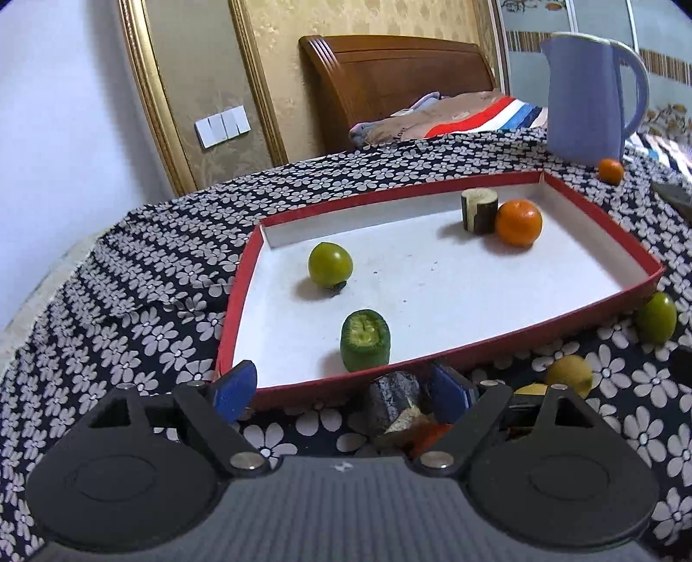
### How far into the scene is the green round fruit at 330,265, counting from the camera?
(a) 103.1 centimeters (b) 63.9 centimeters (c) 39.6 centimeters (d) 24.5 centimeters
d

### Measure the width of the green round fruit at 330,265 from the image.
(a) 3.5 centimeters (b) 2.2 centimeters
a

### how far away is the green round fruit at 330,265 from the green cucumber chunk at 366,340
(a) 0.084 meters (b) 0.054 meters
a

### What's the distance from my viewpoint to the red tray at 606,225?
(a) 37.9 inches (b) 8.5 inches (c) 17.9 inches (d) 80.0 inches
b

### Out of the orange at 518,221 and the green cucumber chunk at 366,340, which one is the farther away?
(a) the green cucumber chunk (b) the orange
b

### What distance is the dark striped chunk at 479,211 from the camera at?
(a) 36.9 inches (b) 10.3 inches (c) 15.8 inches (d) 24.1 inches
b

